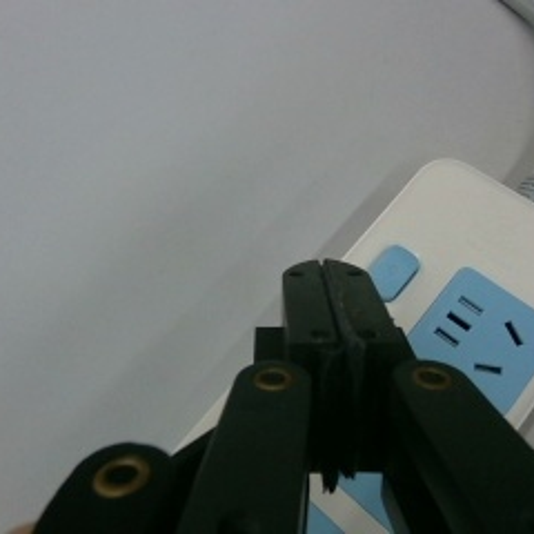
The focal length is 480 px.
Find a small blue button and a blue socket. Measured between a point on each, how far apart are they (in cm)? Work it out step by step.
Small blue button: at (394, 270), depth ≈ 15.6 cm
Blue socket: at (483, 339), depth ≈ 14.7 cm
Gap in the image plane ≈ 3.3 cm
Depth gap = 15.6 - 14.7 = 0.9 cm
Straight-line distance = sqrt(gap in the image plane^2 + depth gap^2) = sqrt(3.3^2 + 0.9^2) = 3.4 cm
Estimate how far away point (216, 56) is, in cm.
24.0
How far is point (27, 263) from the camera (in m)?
0.204
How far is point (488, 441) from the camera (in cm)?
5.9
